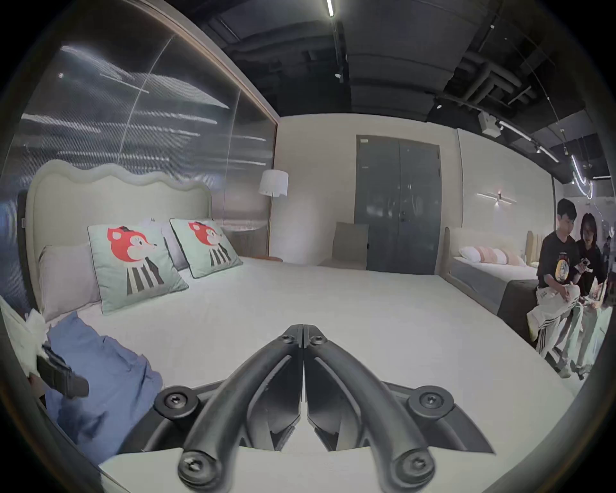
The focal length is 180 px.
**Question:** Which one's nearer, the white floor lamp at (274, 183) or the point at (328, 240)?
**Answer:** white floor lamp at (274, 183)

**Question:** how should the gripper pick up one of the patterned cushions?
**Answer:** Pinch a corner or edge of the fabric gently and lift slowly.

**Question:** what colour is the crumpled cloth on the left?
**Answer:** blue

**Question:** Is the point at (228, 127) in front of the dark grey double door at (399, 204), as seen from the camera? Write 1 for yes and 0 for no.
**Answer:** 1

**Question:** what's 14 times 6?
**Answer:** 14 times 6 is 84.

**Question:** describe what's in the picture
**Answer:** A black gripper is over a large pale bed with animal-print cushions, with a lamp and double door behind it and people near another bed on the right.

